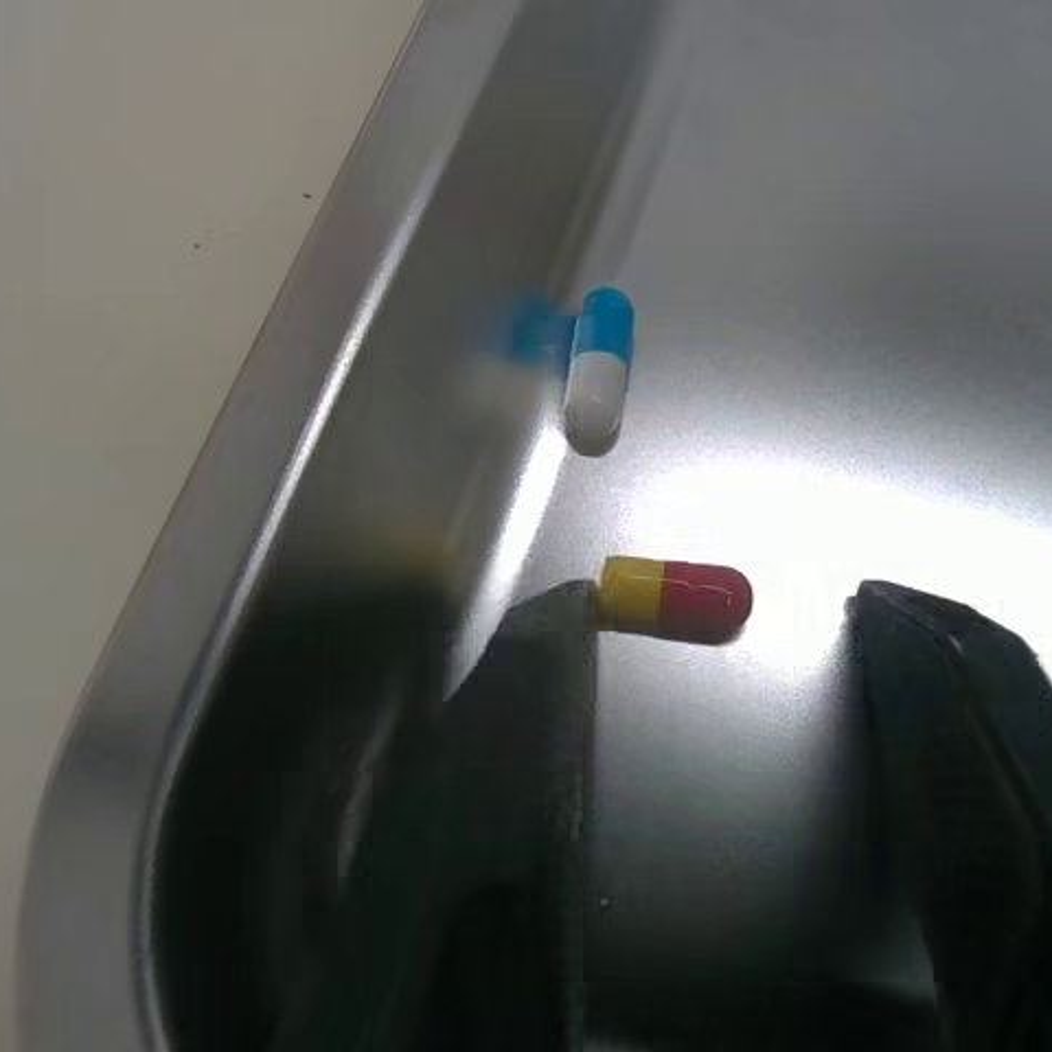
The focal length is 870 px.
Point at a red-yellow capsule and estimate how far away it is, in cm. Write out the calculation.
Location: (680, 601)
Edges: (598, 592), (751, 607)
Size in the image = sqrt((751 - 598)^2 + (607 - 592)^2) = 154 px
True size: about 1.8 cm
Depth = focal length * true size / size in the image = 870 * 1.8 / 154 = 10.2 cm
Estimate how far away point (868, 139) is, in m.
0.131
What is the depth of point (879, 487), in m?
0.111
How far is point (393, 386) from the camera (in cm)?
9.5
